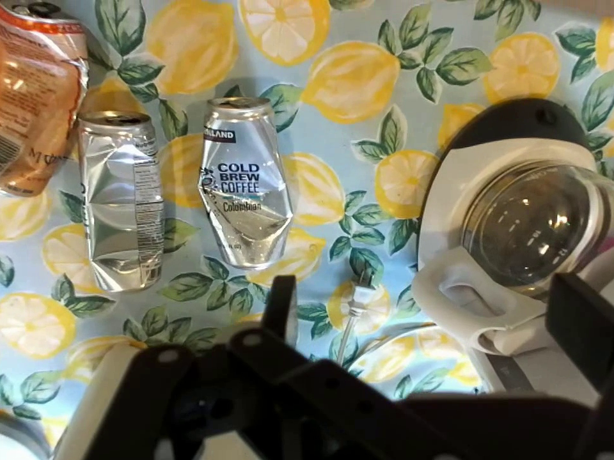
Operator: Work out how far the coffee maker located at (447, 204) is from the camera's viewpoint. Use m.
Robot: About 0.444 m from the camera.
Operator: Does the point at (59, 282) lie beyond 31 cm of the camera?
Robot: Yes
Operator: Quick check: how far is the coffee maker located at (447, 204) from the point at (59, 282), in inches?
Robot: My estimate is 15.2 in.
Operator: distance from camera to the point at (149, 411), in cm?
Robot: Depth: 9.1 cm.
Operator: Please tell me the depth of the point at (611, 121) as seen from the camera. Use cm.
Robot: Around 47.4 cm.
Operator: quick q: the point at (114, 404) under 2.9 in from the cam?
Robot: No
